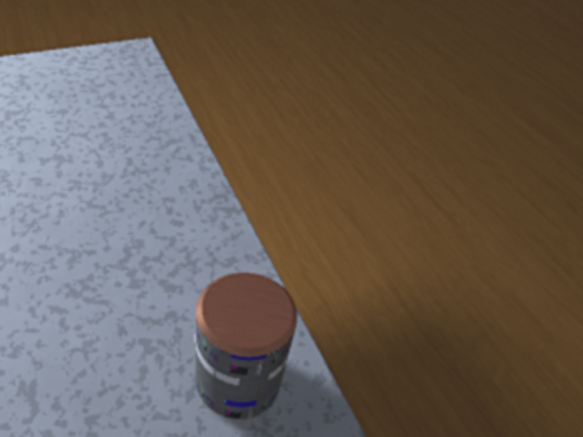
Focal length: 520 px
measured depth of the can at pixel x=243, y=344: 35 centimetres
depth of the spot at pixel x=496, y=208: 203 centimetres
the spot at pixel x=416, y=226 farther than the spot at pixel x=126, y=161 by: 126 centimetres
depth reading for the spot at pixel x=79, y=42: 255 centimetres
the can at pixel x=243, y=344 ↔ the spot at pixel x=496, y=208 distance: 185 centimetres
range the spot at pixel x=232, y=114 to the spot at pixel x=327, y=329: 112 centimetres
range the spot at pixel x=79, y=42 to the spot at pixel x=206, y=34: 66 centimetres
measured depth of the spot at pixel x=206, y=34: 275 centimetres
